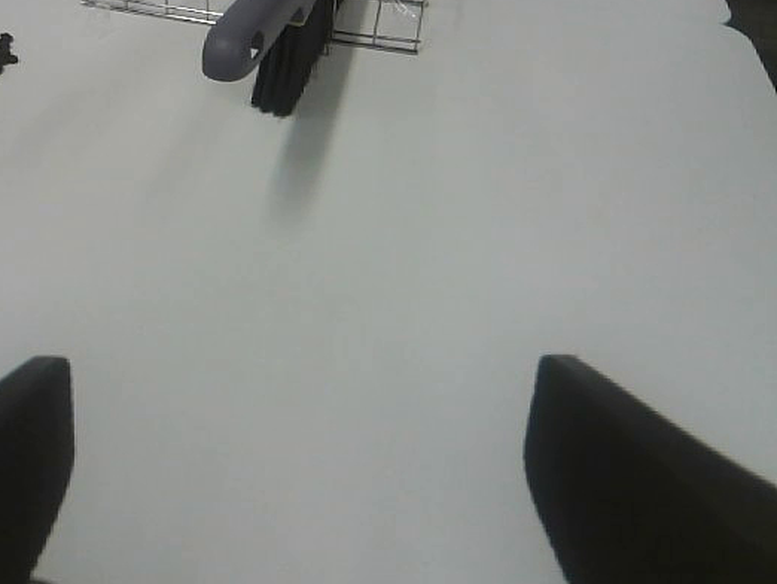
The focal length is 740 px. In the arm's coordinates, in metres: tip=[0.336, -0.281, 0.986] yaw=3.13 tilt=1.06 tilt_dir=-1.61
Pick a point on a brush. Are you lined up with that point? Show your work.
Brush: at (279, 0)
Spot straight below the gripper: below the image
Gap right in the image ≈ 0.001 m
Gap up in the image ≈ 0.330 m
Image right, in the arm's axes = (cos(yaw), sin(yaw)) = (cos(3.13), sin(3.13)) = (-1.000, 0.012)
Image up, in the arm's axes = (-sin(yaw), cos(yaw)) = (-0.012, -1.000)
Move = gap right × image right + gap up × image up = 0.001 × (-1.000, 0.012) + 0.330 × (-0.012, -1.000) = (-0.005, -0.330) m
New position = tip + move = (0.336, -0.281) + (-0.005, -0.330) = (0.331, -0.611) m
Length of the move = √((-0.005)² + (-0.330)²) = 0.330 m
Lined up (within 0.02 m)? 0.330 ≥ 0.02, so no
